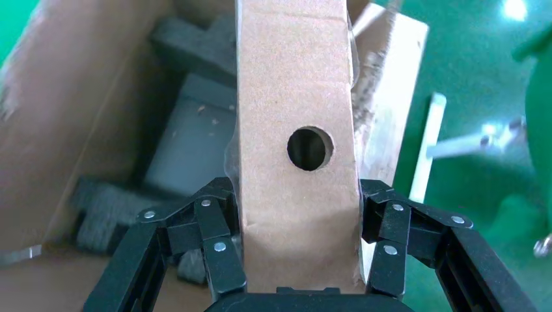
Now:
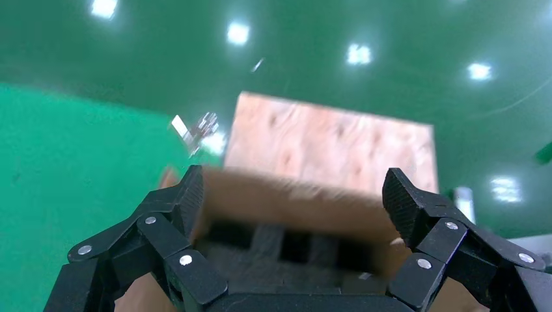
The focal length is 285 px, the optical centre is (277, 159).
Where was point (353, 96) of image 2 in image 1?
out of view
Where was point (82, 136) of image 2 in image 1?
out of view
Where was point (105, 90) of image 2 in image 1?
out of view
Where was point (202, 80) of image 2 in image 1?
out of view
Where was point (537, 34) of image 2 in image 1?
out of view
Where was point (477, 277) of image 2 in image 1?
on the gripper
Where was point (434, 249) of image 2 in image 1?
on the gripper
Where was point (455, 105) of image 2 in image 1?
out of view
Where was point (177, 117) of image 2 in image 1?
out of view
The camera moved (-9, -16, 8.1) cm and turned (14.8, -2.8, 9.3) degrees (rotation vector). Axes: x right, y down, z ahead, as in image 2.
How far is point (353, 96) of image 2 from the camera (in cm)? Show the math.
In image 1: out of view, so can't triangulate
Estimated depth ≈ 54.9 cm
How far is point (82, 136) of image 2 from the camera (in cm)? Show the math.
In image 1: out of view, so can't triangulate
Estimated depth ≈ 48.6 cm
